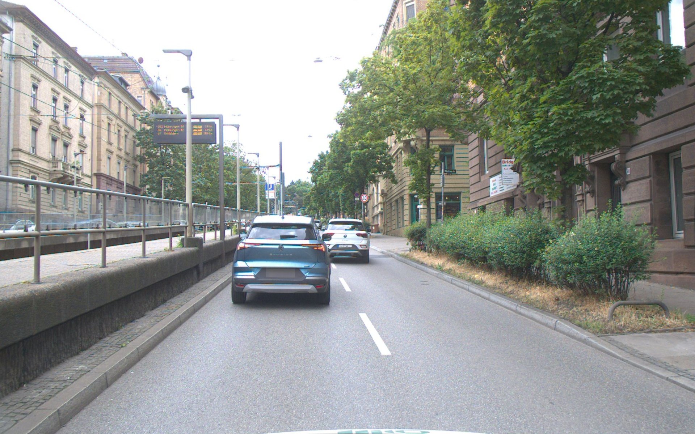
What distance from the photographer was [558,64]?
1007cm

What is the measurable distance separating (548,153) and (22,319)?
8532mm

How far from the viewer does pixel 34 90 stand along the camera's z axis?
46.3 metres

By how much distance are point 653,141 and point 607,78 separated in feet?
15.5

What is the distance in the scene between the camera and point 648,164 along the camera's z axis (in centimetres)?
1276

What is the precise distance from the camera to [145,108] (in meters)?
78.6

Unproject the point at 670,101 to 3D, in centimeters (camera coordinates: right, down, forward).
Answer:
(658, -222, 1213)

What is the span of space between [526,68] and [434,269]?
25.2 feet

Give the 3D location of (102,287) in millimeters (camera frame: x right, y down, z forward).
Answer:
(-2710, 763, 6317)

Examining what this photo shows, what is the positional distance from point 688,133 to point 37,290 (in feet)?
37.4

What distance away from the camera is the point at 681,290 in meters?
10.9

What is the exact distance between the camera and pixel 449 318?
30.8 ft

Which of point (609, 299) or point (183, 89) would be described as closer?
point (609, 299)

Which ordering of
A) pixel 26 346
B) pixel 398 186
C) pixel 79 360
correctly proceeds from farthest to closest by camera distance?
pixel 398 186
pixel 79 360
pixel 26 346

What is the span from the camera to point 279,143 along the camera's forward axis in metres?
73.4

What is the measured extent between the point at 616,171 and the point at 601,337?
7.26m

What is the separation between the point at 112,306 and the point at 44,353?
1.81m

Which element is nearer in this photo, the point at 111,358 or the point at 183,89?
the point at 111,358

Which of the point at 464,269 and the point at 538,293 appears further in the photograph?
the point at 464,269

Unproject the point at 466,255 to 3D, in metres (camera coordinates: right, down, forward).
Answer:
(3.15, 1.12, 16.19)

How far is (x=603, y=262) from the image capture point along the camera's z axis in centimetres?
824

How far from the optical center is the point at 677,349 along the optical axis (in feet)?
22.4

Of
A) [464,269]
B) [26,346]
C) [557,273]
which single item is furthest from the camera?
[464,269]
